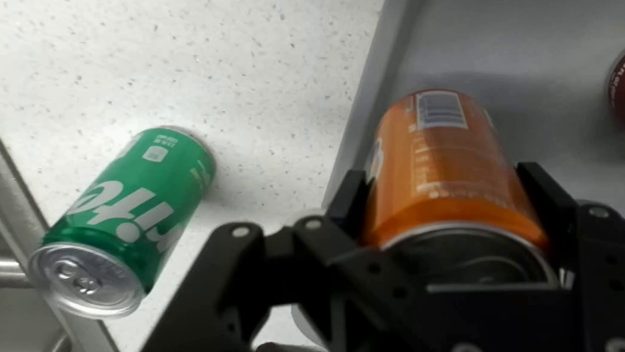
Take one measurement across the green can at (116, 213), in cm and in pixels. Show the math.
True size ≈ 5.3 cm
Edges: (86, 189), (168, 254)
Size in pixels = sqrt((168 - 86)^2 + (254 - 189)^2) = 105 px
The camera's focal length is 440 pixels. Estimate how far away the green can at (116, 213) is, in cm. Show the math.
Depth = focal length * true size / size in pixels = 440 * 5.3 / 105 = 22.2 cm
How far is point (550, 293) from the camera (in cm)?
9.2
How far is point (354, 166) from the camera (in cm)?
27.8
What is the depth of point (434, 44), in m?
0.24
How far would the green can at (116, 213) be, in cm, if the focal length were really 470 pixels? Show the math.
Depth = focal length * true size / size in pixels = 470 * 5.3 / 105 = 23.7 cm
